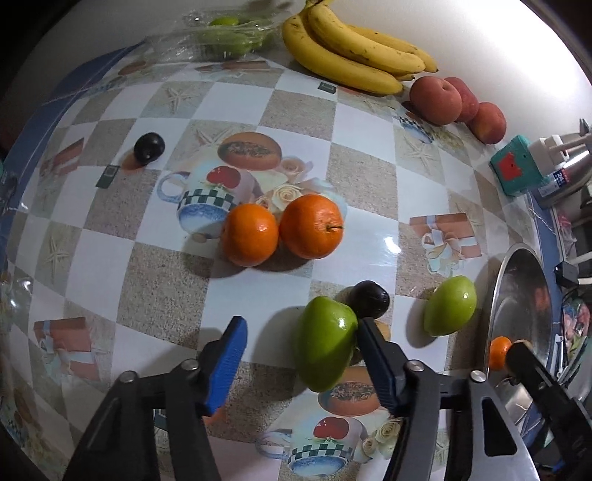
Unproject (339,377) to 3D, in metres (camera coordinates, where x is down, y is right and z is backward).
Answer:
(0.065, 0.022, -0.113)

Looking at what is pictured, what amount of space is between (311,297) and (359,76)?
248 mm

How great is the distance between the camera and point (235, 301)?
140 mm

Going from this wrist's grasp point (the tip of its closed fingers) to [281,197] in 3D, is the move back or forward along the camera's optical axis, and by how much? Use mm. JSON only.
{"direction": "forward", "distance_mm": 32}

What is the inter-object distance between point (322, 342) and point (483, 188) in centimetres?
29.4

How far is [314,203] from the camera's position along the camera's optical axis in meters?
0.127

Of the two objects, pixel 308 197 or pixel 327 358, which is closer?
pixel 327 358

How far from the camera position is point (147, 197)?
0.143 metres

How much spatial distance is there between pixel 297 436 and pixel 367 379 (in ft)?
0.214

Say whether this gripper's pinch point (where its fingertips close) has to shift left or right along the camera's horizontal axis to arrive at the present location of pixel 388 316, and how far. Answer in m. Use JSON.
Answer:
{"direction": "right", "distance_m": 0.066}

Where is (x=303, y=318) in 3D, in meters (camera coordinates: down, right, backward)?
(0.031, 0.002, -0.120)

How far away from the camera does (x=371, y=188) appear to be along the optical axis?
17.9cm

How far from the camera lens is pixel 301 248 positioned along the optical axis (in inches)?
5.13

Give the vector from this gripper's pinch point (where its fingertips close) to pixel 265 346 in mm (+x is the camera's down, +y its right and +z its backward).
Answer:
(20, -22, -6)

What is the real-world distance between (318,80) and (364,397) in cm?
31.8

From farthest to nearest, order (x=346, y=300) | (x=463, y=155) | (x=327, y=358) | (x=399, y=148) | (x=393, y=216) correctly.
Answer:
(x=463, y=155)
(x=399, y=148)
(x=393, y=216)
(x=346, y=300)
(x=327, y=358)

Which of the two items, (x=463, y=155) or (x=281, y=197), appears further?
(x=463, y=155)

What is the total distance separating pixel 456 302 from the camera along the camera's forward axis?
13.4 centimetres

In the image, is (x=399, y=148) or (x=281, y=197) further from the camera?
(x=399, y=148)

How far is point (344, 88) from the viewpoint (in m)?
0.207

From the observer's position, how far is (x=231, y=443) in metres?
0.113

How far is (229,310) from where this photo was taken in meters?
0.138

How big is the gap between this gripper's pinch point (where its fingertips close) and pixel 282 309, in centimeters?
1.8

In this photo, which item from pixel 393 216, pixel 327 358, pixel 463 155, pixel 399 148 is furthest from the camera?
pixel 463 155

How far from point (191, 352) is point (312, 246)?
0.336 feet

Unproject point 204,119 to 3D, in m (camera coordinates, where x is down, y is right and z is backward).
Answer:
(-0.129, -0.088, -0.166)

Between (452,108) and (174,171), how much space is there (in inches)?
12.55
